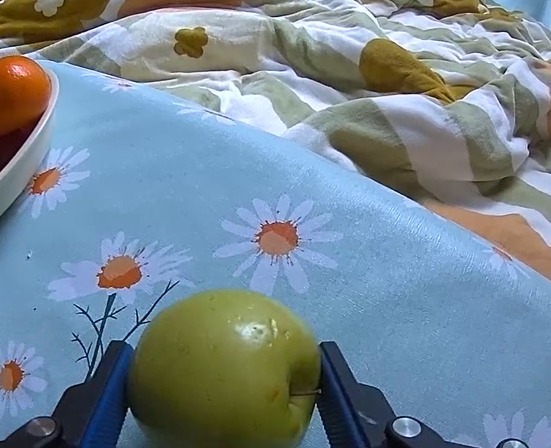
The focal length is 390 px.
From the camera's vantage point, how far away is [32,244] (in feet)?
0.61

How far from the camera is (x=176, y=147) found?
22.4cm

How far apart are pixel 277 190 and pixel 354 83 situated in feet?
1.40

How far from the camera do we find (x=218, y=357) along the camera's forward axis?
8.7cm

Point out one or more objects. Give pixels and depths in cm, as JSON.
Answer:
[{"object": "rumpled flowered duvet", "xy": [347, 60], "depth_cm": 55.6}, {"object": "green apple", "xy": [223, 382], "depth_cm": 8.4}]

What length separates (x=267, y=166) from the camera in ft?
0.69

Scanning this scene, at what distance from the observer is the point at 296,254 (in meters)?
0.17

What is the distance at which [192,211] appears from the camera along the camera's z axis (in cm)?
19.2

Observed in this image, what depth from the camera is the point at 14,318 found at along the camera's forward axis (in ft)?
0.52

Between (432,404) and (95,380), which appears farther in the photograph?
(432,404)

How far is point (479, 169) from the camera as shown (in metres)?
0.41

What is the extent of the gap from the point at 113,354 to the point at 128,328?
0.06 m

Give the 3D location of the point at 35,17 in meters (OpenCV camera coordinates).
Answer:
(-0.547, -0.513, 0.711)

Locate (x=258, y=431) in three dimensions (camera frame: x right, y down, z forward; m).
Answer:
(-0.003, 0.047, 0.081)

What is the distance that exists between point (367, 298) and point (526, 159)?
1.542 ft

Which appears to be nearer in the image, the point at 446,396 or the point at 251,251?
the point at 446,396

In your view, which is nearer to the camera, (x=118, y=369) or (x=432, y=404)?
(x=118, y=369)

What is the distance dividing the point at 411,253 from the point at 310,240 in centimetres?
4.7
